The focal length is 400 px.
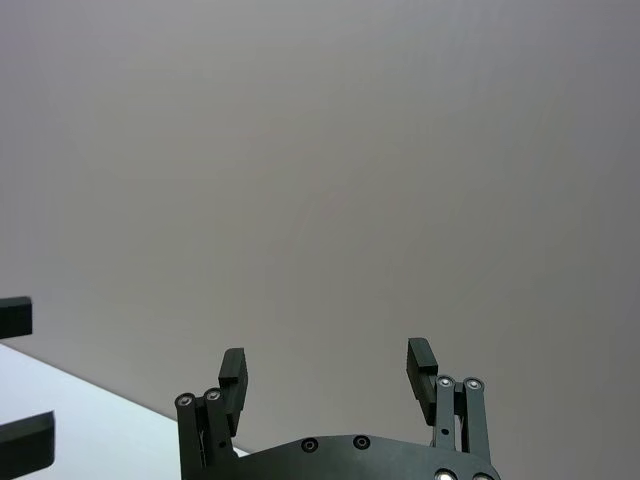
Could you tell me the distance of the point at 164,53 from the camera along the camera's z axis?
386 millimetres

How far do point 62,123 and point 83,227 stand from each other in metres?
0.120

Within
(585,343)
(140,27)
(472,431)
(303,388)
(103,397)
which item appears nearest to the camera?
(472,431)

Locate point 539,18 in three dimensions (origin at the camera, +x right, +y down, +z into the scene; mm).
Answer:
(154, -154, 270)

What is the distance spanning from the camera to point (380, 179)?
1.049 ft

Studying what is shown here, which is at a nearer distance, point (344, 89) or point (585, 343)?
point (585, 343)

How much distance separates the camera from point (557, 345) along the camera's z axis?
0.283 metres

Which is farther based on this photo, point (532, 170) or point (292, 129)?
point (292, 129)

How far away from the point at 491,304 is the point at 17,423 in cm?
28.6

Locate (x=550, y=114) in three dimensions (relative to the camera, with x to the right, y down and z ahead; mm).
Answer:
(163, -88, 272)

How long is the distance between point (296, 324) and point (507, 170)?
21.5 centimetres

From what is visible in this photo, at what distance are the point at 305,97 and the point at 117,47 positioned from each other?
0.224m

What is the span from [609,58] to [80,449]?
1.693 ft

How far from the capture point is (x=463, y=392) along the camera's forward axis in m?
0.139

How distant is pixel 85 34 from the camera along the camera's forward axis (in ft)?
1.375

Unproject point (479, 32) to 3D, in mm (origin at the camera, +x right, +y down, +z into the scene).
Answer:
(118, -152, 284)

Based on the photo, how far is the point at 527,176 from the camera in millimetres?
281

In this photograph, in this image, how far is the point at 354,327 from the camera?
0.338m

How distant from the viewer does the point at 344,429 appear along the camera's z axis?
0.349 meters

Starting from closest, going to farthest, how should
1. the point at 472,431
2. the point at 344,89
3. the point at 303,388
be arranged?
1. the point at 472,431
2. the point at 344,89
3. the point at 303,388

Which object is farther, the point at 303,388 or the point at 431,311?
the point at 303,388

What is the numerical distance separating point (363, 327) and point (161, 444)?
0.743 feet

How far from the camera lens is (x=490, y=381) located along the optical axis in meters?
0.301
